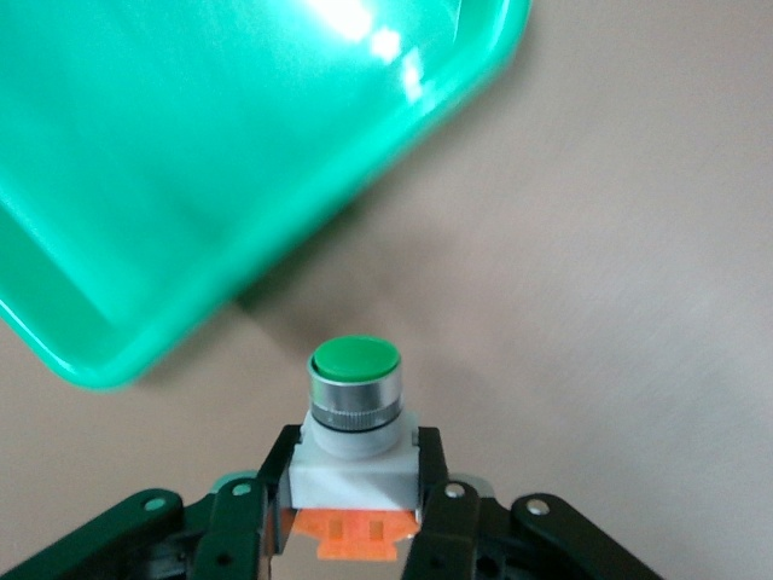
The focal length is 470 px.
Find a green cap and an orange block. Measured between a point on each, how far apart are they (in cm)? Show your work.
Green cap: at (344, 359), depth ~ 14.1 cm
Orange block: at (350, 534), depth ~ 14.0 cm
Gap across the image ~ 5.2 cm
Depth gap = 14.1 - 14.0 = 0.1 cm
Total distance = sqrt(gap across the image**2 + depth gap**2) = sqrt(5.2**2 + 0.1**2) = 5.2 cm
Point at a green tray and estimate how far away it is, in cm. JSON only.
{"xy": [184, 138], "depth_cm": 19.5}
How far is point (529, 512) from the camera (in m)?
0.107
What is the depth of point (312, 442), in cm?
14.2
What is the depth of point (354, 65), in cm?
17.7
